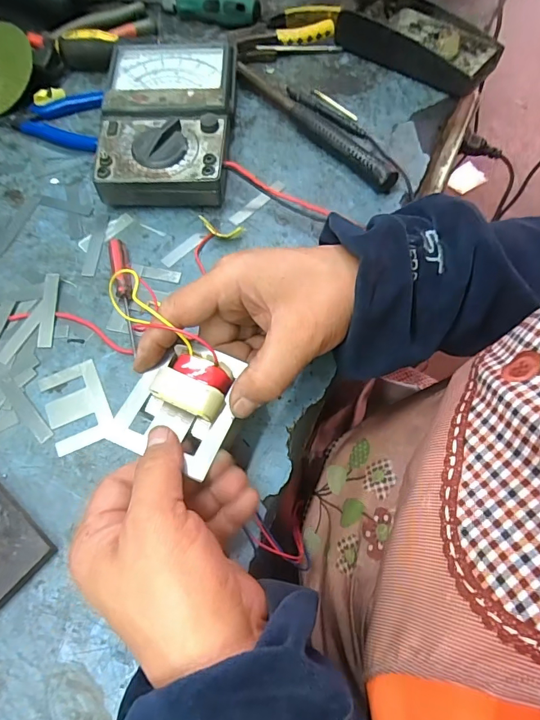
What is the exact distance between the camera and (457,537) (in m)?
0.18

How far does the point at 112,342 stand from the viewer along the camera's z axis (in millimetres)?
338

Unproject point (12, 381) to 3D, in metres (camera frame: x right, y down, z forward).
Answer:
(-0.198, 0.017, 0.321)

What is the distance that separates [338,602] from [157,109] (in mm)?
422

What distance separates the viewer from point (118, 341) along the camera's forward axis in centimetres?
34.0

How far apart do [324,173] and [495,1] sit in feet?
1.17

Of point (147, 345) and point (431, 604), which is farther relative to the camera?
point (147, 345)

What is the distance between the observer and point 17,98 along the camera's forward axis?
45.7 cm

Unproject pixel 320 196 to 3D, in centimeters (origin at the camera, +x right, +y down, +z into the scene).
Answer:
(4.4, -14.8, 41.5)

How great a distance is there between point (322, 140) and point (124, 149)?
7.23 inches

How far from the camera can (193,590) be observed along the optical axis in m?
0.18

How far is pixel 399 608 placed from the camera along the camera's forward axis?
0.20m

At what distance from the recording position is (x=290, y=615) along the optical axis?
181mm

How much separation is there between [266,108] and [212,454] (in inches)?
14.81

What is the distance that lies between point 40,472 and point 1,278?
0.594 ft

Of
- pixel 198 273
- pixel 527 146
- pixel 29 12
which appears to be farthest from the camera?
pixel 527 146

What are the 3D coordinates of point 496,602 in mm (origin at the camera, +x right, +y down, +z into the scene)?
(80, 87, 155)

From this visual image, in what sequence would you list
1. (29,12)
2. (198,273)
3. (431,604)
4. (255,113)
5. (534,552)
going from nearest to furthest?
(534,552) → (431,604) → (198,273) → (255,113) → (29,12)

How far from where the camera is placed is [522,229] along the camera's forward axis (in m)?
0.33

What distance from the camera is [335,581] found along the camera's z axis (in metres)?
0.29

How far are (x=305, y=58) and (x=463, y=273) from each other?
0.36m

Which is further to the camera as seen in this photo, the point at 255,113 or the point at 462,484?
the point at 255,113

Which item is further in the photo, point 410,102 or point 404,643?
point 410,102
